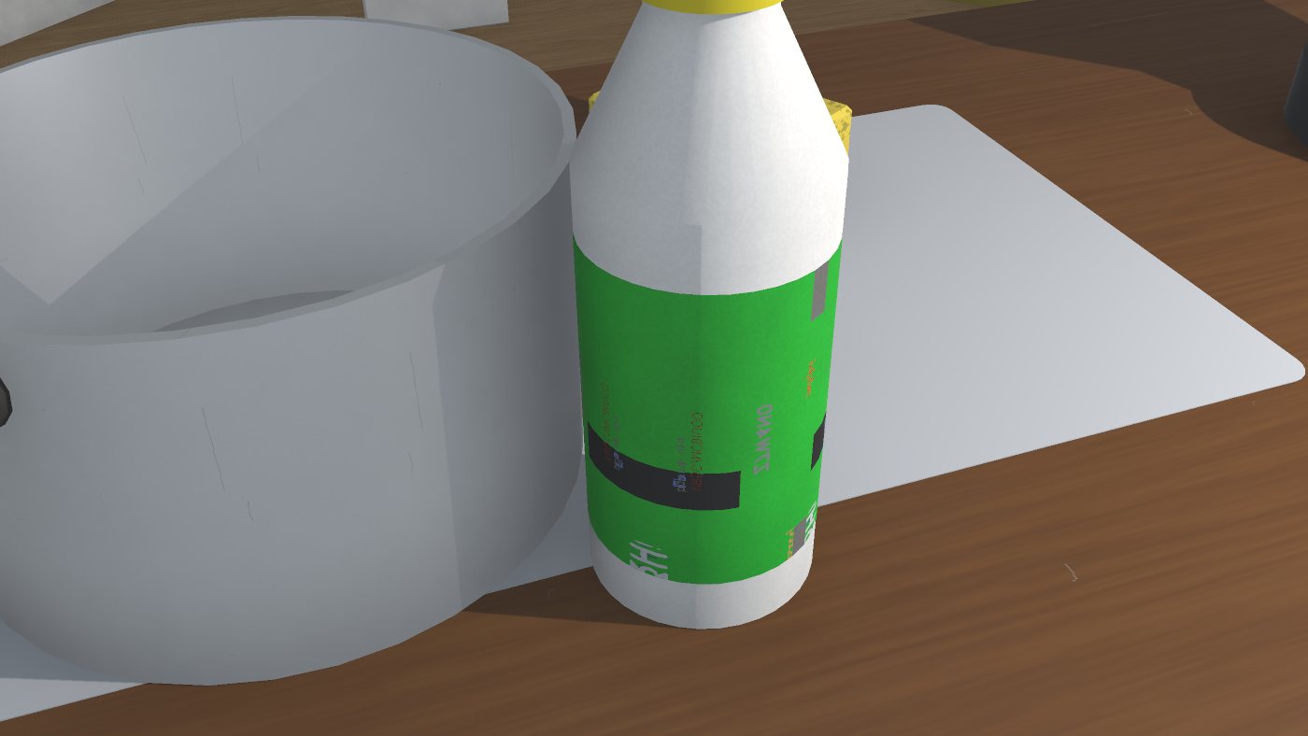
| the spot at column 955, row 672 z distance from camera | 275 millimetres. |
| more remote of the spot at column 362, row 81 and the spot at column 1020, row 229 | The spot at column 1020, row 229. |
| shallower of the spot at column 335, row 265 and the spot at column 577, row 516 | The spot at column 577, row 516. |
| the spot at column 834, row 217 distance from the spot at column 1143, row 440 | 155 millimetres. |
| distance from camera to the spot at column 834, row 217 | 237 millimetres. |
